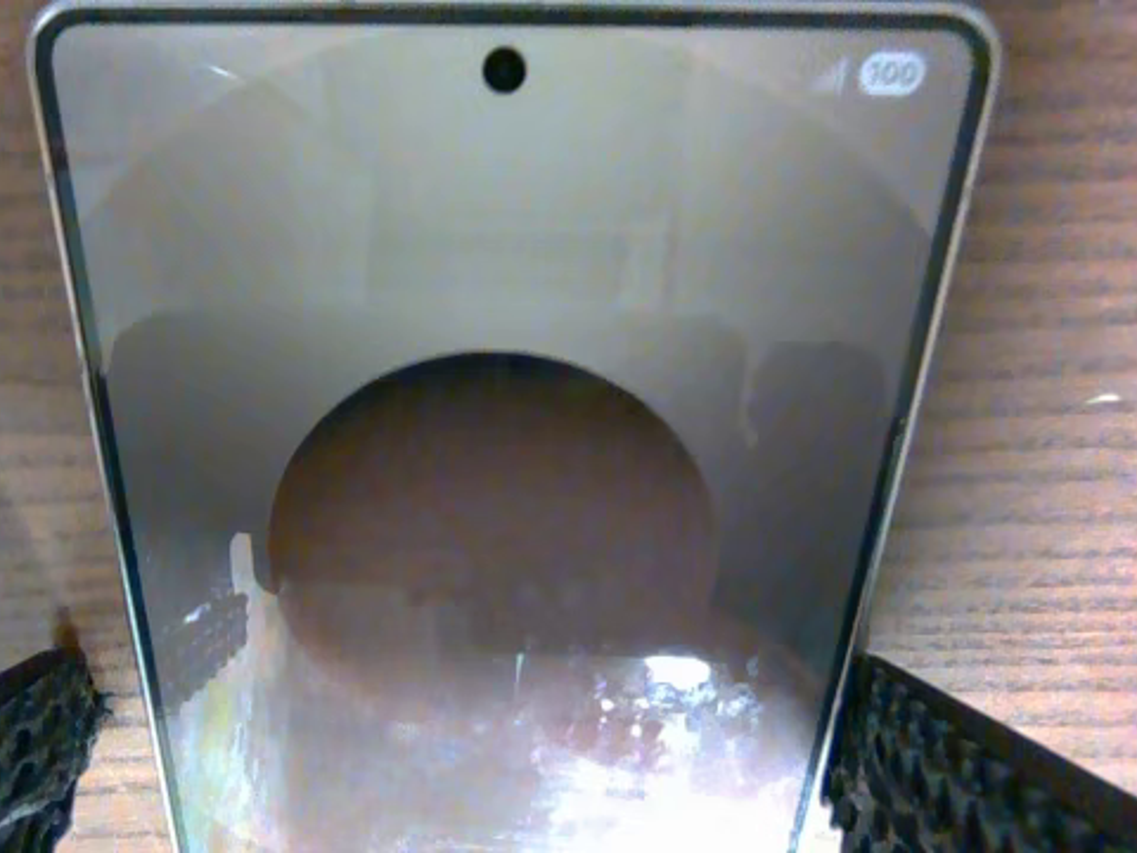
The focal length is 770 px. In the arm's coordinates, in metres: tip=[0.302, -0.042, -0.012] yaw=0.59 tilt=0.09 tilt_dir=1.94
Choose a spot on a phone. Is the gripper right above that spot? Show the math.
Phone: at (510, 257)
Where the gripper would land: (452, 700)
Offset right in the picture ≈ 0.006 m
Offset up in the picture ≈ 0.055 m
Picture right, in the arm's axes = (cos(yaw), sin(yaw)) = (cos(0.59), sin(0.59)) = (0.831, 0.556)
Picture up, in the arm's axes = (-sin(yaw), cos(yaw)) = (-0.556, 0.831)
Move = offset right · picture right + offset up · picture up = 0.006 · (0.831, 0.556) + 0.055 · (-0.556, 0.831) = (-0.026, 0.049) m
New position = tip + move = (0.302, -0.042) + (-0.026, 0.049) = (0.276, 0.007) m
Length of the move = √((-0.026)² + 0.049²) = 0.055 m
Lined up (within 0.02 m)? 0.055 ≥ 0.02, so no
